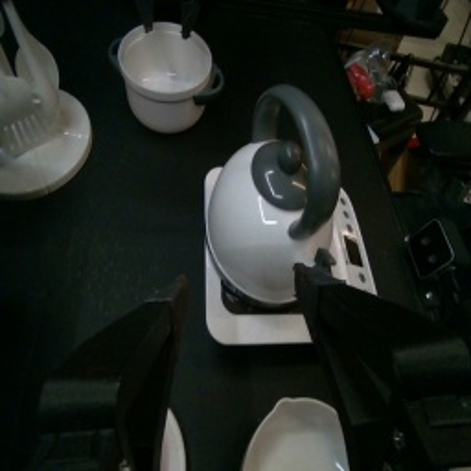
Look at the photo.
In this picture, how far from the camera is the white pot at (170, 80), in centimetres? roughly 40.8 cm
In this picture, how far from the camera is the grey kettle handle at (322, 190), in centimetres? roughly 19.3 cm
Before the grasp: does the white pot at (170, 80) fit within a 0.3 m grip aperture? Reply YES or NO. YES
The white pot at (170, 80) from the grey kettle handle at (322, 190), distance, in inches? roughly 11.8 in
